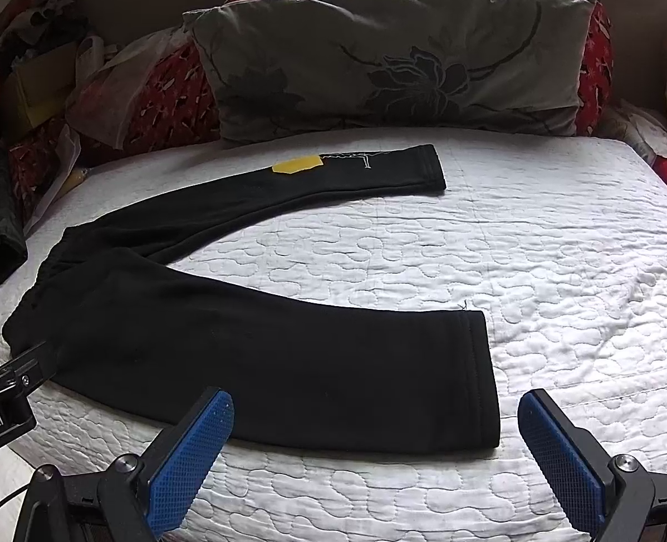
Input: The point at (x=621, y=87) further away than the pants near (x=276, y=354)?
Output: Yes.
Input: Figure out whether the point at (x=519, y=202) or the point at (x=570, y=360) is nearer the camera. Reply in plain English.
Output: The point at (x=570, y=360) and the point at (x=519, y=202) differ in depth, and the closer of them is the point at (x=570, y=360).
Input: Checking: how far is the point at (x=121, y=209) from my camera right now? Reply in plain English.
Output: Along the camera's viewing axis, the point at (x=121, y=209) is 42.0cm out.
Input: What's the distance from my viewpoint to the point at (x=266, y=500)? Reply in plain English.
Output: Along the camera's viewing axis, the point at (x=266, y=500) is 18.0cm out.
Input: Report the depth value at the point at (x=560, y=379). Reply in plain English.
Output: The camera is separated from the point at (x=560, y=379) by 18.7cm.
Input: how far away is the point at (x=249, y=128) from the camera in this shot
Reply in plain English.
Output: The camera depth at the point at (x=249, y=128) is 55.0cm.
Input: Let me check the distance from the point at (x=519, y=202) to the pants near (x=276, y=354). Reply in plain English.
Output: Measured in 3D, the distance from the point at (x=519, y=202) to the pants near (x=276, y=354) is 29.0cm.
